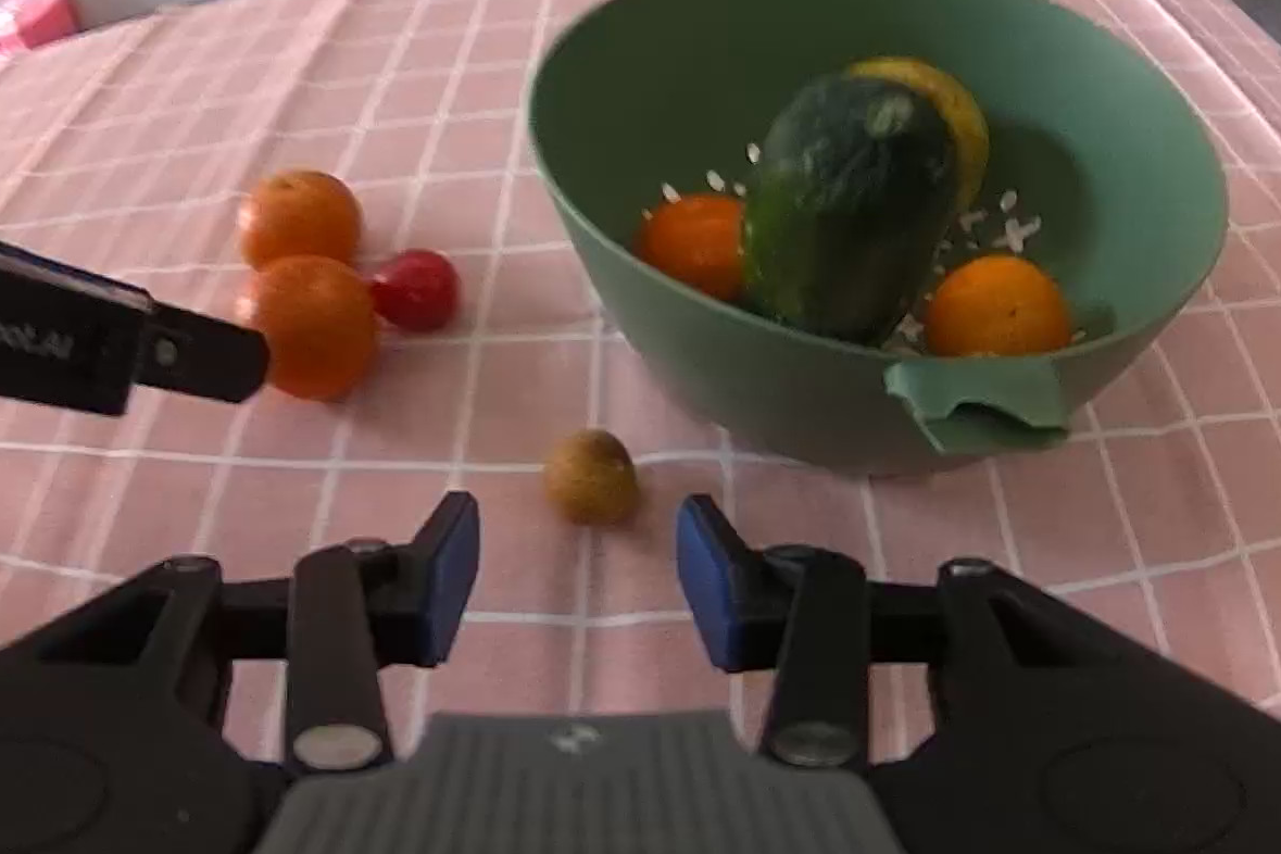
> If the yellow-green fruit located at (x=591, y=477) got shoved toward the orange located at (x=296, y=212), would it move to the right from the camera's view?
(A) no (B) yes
(A)
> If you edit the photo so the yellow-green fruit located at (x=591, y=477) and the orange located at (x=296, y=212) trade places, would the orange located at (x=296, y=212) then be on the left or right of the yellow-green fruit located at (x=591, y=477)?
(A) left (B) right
(B)
